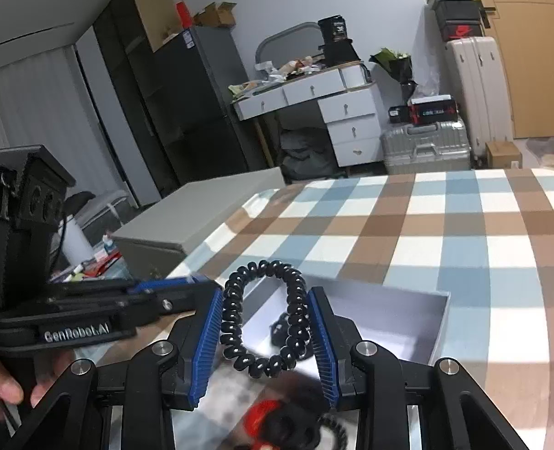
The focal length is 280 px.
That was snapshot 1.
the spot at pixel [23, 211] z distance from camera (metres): 0.1
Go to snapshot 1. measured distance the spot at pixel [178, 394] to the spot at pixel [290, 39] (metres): 2.2
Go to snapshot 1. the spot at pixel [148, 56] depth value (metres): 2.0
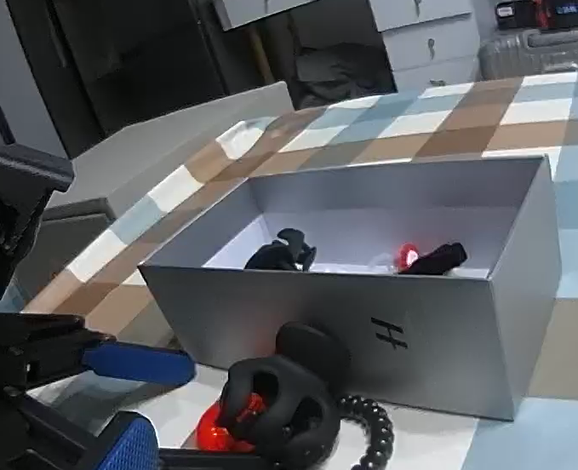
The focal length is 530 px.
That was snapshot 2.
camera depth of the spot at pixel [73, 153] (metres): 2.8
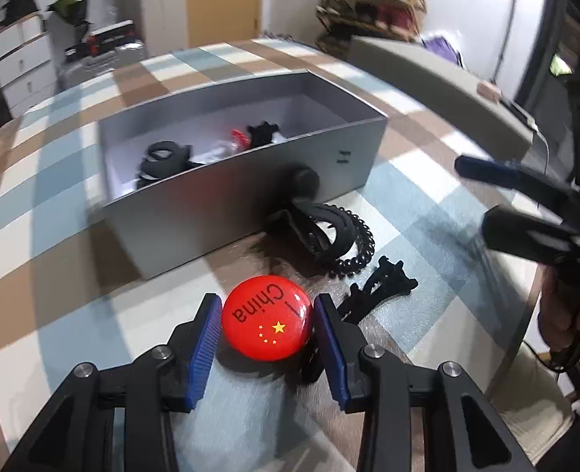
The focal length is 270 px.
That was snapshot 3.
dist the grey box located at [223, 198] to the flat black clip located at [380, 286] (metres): 0.1
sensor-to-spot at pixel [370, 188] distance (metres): 0.2
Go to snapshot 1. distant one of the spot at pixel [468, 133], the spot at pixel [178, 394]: spot at pixel [468, 133]
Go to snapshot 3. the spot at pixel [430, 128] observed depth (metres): 0.3
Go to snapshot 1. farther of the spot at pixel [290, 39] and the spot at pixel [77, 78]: spot at pixel [77, 78]
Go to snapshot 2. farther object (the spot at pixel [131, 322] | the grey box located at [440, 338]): spot at pixel [131, 322]
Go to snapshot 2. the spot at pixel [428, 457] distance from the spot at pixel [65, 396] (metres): 0.2
